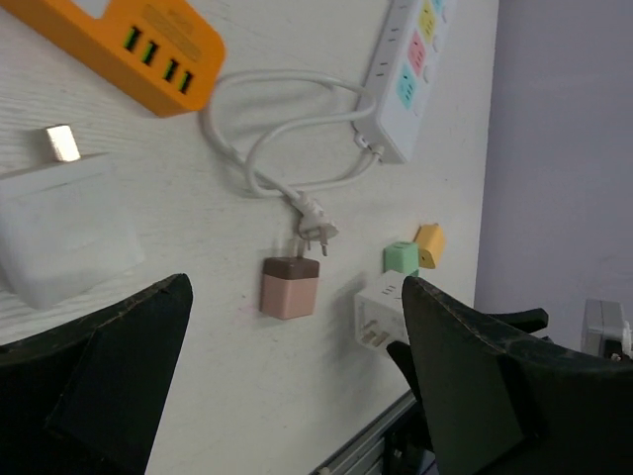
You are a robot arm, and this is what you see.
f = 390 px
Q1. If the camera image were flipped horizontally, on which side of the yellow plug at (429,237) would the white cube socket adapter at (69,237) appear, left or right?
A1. right

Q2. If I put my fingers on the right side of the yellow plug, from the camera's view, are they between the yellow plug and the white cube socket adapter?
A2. no

